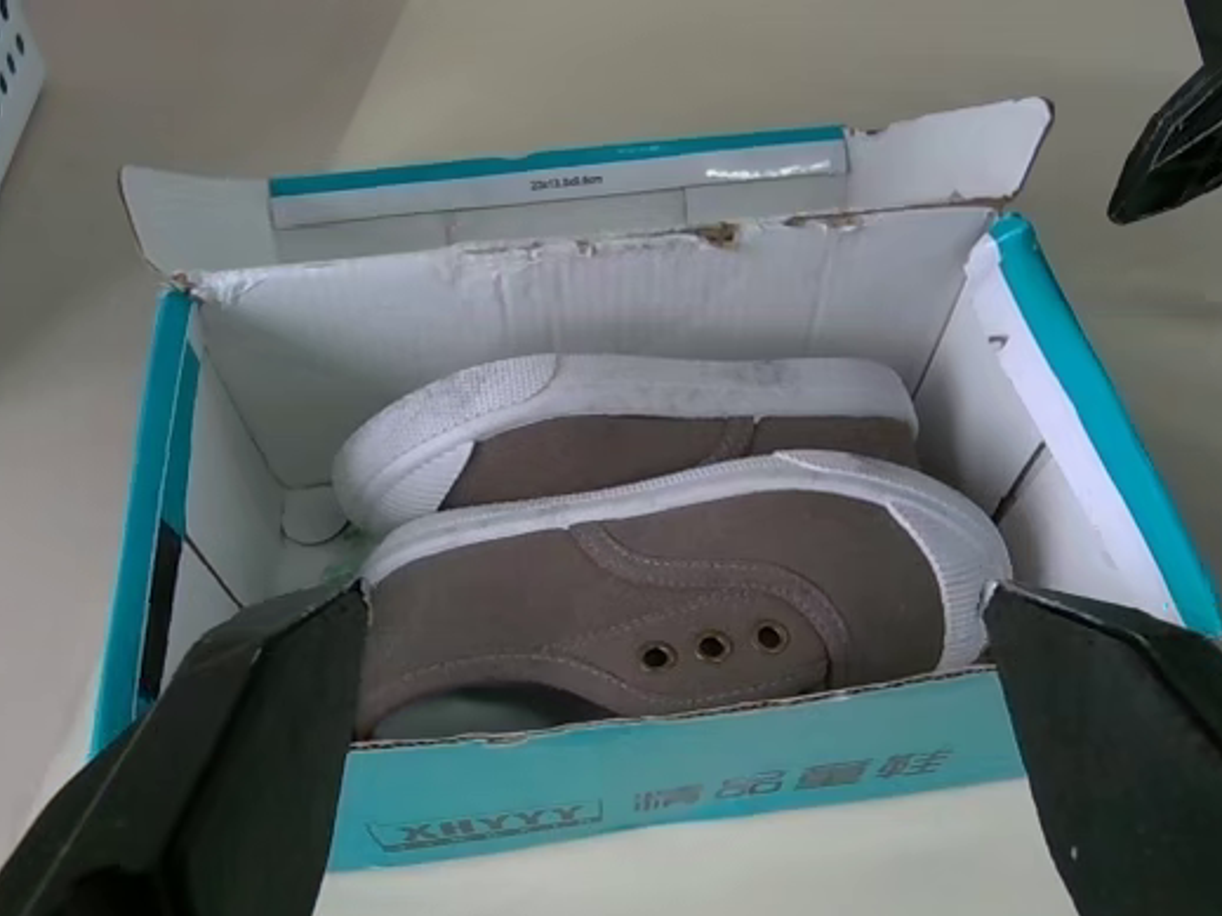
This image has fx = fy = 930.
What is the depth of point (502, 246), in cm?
20.6
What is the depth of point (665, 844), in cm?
21.4
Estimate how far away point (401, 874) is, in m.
0.214
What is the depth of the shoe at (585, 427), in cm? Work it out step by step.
Actual span ≈ 13.8 cm
Endpoints: (334, 461), (902, 385)
Apparent span = √((902 - 334)² + (461 - 385)²) = 573 px
Depth = focal length · actual span / apparent span = 930 · 13.8 / 573 = 22.4 cm
